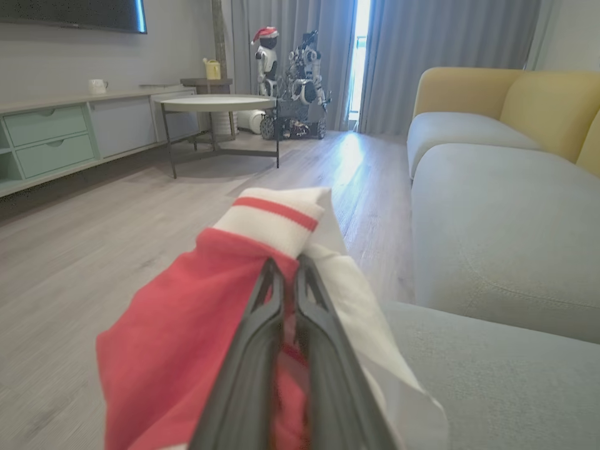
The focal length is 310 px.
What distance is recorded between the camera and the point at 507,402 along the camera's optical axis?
27.3 cm

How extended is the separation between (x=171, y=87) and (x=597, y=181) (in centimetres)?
252.8

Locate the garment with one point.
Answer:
[182,337]

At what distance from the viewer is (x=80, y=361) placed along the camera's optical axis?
2.360 feet

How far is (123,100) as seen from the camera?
1885 millimetres

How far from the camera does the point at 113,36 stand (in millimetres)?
2104

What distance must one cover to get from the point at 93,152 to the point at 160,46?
133.1cm

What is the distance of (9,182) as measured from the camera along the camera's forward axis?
1373 millimetres

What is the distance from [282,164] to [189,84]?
44.36 inches

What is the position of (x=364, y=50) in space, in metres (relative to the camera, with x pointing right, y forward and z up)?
(0.684, 3.339, 1.869)

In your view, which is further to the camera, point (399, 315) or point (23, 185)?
point (23, 185)

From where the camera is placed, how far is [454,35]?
3.04m

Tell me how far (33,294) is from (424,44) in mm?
3671

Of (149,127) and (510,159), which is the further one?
(149,127)

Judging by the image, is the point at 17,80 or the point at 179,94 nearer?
the point at 17,80

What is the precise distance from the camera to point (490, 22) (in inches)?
114.51

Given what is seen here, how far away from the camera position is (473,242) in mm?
609

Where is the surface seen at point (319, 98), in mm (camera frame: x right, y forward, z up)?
(200, 3174, 1292)
